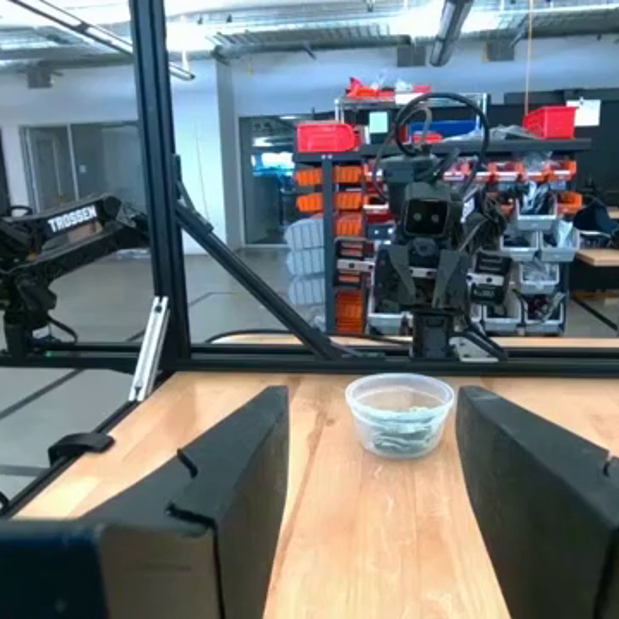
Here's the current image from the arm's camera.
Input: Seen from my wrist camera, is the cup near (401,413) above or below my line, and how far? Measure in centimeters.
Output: Target offset 20.4 cm down.
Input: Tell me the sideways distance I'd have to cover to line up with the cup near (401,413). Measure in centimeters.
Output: Close to 6.3 cm right.
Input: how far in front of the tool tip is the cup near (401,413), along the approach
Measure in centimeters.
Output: 33.8 cm ahead.
